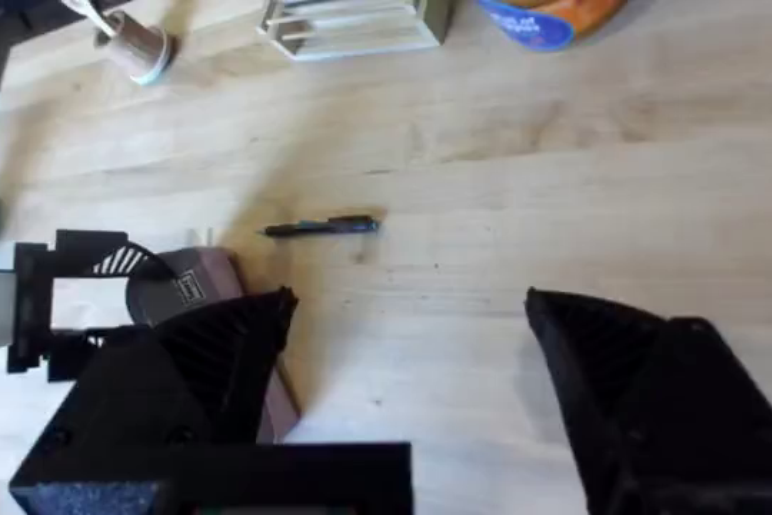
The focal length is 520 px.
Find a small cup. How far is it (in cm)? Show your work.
Position in the image: (139, 47)
Edges: (120, 66), (147, 27)
Span in pixels = sqrt((147 - 120)^2 + (66 - 27)^2) = 47 px
True span: about 6.1 cm
Depth = focal length * true span / span in pixels = 520 * 6.1 / 47 = 67.5 cm
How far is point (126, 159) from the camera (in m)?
0.70
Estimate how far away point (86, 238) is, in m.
0.45
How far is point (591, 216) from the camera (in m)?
0.40
